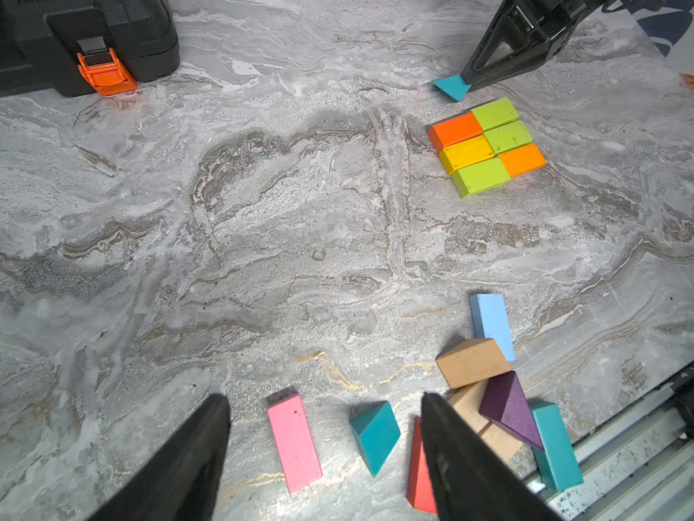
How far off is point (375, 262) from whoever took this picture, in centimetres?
Maybe 30.8 centimetres.
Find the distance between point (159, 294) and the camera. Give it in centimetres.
It's 25.9 centimetres away.
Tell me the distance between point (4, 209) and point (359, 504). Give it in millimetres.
approx 407 millimetres
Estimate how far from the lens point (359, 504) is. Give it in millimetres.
About 255 millimetres.
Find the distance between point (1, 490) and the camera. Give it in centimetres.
Around 20.7 centimetres.
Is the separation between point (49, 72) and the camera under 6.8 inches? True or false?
False
